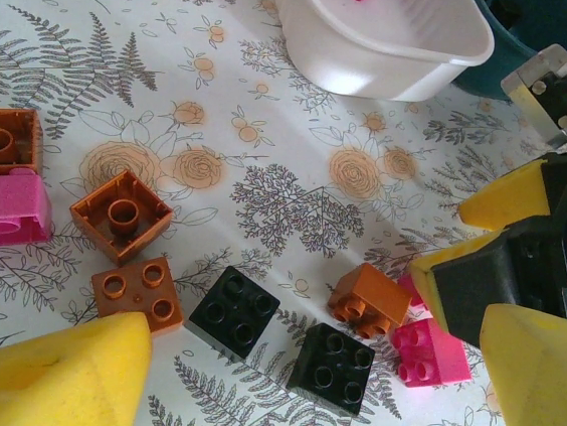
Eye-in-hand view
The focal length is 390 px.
<question>To grab the brown block at (138, 287), do I steer left or right?</question>
<answer>The answer is left.</answer>
<question>Relative to the gripper, how far over to the left or right is the pink lego at (17, 208)?</question>
<answer>11.9 cm left to line up with the pink lego at (17, 208).</answer>
<question>From the wrist camera, does the orange lego at (368, 300) show up left or right of the gripper?</question>
<answer>My answer: right.</answer>
<question>Compute the distance along the gripper's forward axis from the finger tips to the pink lego at (17, 208).</question>
<answer>About 6.6 cm.</answer>
